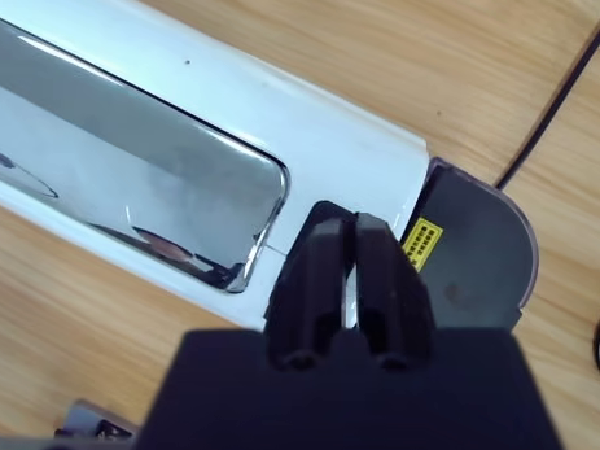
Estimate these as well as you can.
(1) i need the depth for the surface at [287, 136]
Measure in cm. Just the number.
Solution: 12.7
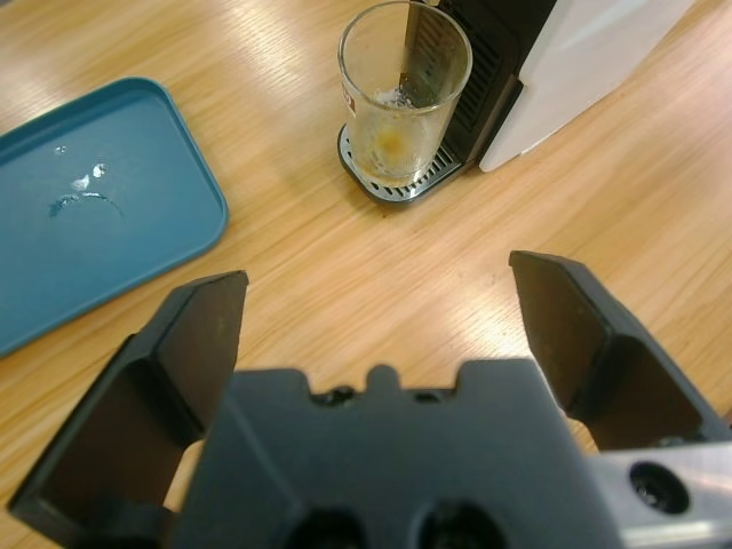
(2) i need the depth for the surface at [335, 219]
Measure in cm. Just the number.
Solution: 27.7
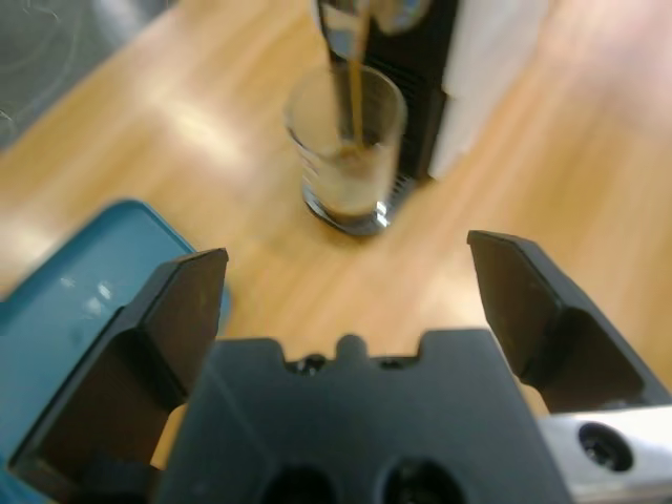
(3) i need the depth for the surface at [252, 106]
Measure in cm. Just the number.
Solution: 33.6
